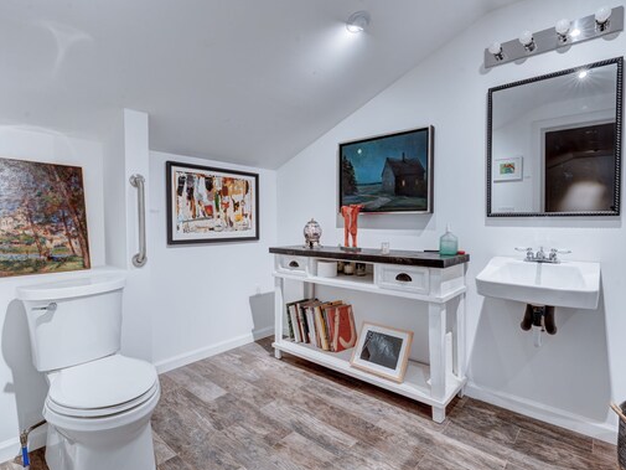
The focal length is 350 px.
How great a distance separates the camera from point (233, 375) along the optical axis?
250 centimetres

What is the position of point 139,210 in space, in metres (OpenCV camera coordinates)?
(-1.01, -0.15, 2.12)

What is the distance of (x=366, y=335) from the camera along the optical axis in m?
2.42

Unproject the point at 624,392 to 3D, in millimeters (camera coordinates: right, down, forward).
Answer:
(1537, 777, 1634)

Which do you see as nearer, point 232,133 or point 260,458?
point 260,458

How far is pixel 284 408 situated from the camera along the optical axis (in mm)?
2075

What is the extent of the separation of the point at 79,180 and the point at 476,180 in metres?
2.39

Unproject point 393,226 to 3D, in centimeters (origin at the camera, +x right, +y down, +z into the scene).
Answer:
(59, -6, 248)

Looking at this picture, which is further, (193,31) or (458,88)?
(458,88)

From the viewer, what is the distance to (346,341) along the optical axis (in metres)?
2.63

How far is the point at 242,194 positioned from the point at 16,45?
1.67 meters

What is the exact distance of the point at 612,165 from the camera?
162 centimetres

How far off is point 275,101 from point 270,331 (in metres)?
2.04

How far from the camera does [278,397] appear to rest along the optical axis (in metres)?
2.19

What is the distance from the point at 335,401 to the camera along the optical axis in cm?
214

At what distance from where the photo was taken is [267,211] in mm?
3250

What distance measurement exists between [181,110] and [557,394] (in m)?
2.68

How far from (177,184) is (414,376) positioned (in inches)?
81.9

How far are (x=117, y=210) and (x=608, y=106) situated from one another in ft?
8.92

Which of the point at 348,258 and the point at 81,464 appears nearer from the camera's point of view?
the point at 81,464

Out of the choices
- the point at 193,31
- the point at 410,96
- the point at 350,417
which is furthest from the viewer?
the point at 410,96

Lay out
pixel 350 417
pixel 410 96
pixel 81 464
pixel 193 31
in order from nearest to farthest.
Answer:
1. pixel 81 464
2. pixel 193 31
3. pixel 350 417
4. pixel 410 96

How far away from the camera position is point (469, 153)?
2087 mm
